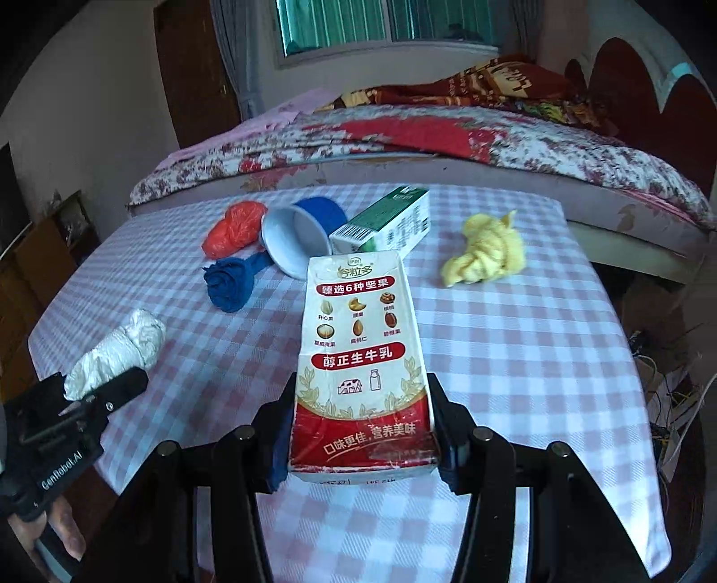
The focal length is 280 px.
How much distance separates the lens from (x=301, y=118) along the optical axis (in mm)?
932

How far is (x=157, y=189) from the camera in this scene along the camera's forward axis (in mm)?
613

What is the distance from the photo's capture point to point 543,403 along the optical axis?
14.9 centimetres

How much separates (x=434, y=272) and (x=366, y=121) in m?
0.448

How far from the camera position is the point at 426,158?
44.5 centimetres

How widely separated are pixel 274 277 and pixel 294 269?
0.025 meters

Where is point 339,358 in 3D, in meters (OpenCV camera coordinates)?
(-0.009, 0.019, 0.105)

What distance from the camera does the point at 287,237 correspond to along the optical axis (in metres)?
0.287

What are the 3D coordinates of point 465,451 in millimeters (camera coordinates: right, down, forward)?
(31, 42, 69)

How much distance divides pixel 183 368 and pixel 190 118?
2.635 meters

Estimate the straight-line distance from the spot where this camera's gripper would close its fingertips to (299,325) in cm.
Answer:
12.2

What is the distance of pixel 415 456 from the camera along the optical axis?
0.078 m

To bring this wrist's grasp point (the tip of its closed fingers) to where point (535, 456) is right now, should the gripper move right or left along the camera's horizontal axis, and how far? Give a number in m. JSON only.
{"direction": "right", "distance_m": 0.055}

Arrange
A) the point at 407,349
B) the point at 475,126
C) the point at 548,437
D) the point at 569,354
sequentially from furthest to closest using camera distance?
1. the point at 475,126
2. the point at 569,354
3. the point at 548,437
4. the point at 407,349

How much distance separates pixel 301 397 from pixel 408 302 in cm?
6.0

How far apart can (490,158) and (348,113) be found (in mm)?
560

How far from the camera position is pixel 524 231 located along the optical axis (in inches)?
11.43

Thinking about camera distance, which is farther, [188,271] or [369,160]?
[369,160]

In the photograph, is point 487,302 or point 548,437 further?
point 487,302

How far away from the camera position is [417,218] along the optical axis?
0.277 metres

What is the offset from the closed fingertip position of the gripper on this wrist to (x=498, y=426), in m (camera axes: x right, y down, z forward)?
(0.085, 0.037, 0.018)

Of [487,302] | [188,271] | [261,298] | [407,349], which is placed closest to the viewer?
[407,349]

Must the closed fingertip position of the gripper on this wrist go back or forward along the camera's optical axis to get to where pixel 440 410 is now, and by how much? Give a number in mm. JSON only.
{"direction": "back", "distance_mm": 41}

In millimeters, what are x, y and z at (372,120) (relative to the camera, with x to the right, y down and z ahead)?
(25, -416, 504)

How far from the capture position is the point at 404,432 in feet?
0.278

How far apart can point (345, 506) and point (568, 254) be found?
328mm

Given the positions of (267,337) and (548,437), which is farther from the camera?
(267,337)
